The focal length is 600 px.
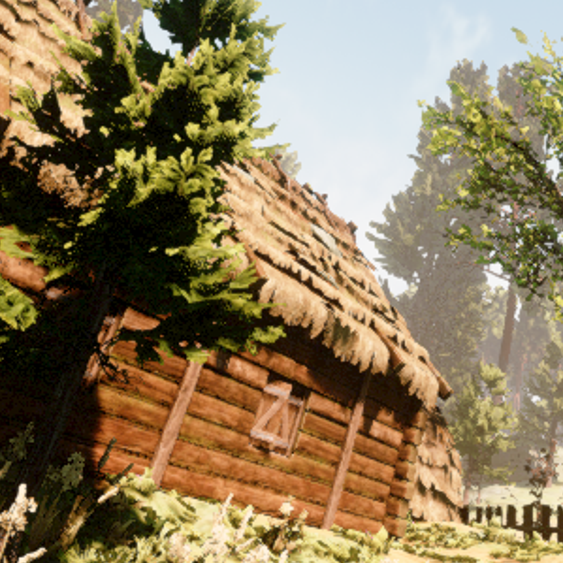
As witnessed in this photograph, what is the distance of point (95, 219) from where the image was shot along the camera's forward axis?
4687mm

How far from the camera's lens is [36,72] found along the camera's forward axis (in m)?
8.69

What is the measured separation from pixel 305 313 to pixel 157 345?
9.02 ft

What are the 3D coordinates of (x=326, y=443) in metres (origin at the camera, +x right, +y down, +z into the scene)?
(0.90, 3.02, 11.35)

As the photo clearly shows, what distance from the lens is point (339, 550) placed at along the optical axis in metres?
8.62

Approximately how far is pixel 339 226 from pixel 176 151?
11714 millimetres

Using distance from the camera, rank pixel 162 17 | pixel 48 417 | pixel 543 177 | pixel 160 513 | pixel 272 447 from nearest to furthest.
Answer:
pixel 48 417
pixel 162 17
pixel 160 513
pixel 272 447
pixel 543 177

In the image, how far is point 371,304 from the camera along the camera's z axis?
13701 mm

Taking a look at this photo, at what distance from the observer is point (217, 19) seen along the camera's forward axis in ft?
21.3

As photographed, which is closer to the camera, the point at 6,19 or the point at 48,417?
the point at 48,417

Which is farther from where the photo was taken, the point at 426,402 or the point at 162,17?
the point at 426,402

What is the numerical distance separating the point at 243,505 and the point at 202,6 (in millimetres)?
7432

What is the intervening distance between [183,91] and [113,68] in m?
1.17

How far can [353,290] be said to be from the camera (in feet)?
43.4

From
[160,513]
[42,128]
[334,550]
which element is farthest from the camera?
[334,550]

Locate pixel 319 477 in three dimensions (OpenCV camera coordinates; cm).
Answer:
(75, 359, 1119)

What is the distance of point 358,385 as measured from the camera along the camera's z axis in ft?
39.3

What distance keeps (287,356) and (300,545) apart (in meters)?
3.24

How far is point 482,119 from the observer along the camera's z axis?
51.5 ft

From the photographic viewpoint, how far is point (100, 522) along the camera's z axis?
7.43 m

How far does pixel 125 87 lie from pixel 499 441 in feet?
149

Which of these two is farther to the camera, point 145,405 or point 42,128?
point 145,405

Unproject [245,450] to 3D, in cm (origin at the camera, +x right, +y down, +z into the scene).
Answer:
(-53, 275, 1001)
